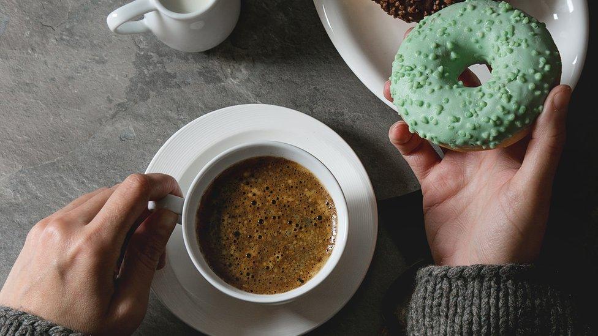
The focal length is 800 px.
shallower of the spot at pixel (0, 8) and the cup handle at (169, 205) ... the cup handle at (169, 205)
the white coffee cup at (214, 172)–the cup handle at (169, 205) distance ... 1.4 inches
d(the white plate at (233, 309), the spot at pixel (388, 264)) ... 4.6 inches
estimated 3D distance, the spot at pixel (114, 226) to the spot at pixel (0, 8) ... 8.8 inches
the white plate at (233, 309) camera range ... 21.0 inches
